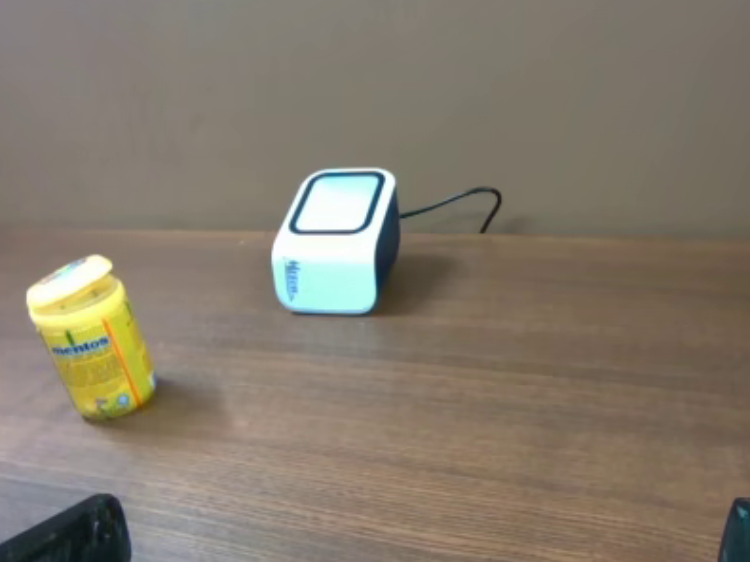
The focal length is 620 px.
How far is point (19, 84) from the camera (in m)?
0.712
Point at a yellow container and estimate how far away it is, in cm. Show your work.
Pixel: (78, 304)
Edge pixels: (61, 270), (130, 409)
Size in pixels = sqrt((130 - 61)^2 + (409 - 270)^2) = 155 px
Real size: about 10.2 cm
Depth = focal length * real size / size in pixels = 620 * 10.2 / 155 = 40.8 cm
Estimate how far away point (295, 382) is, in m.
0.437
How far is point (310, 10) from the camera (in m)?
0.585
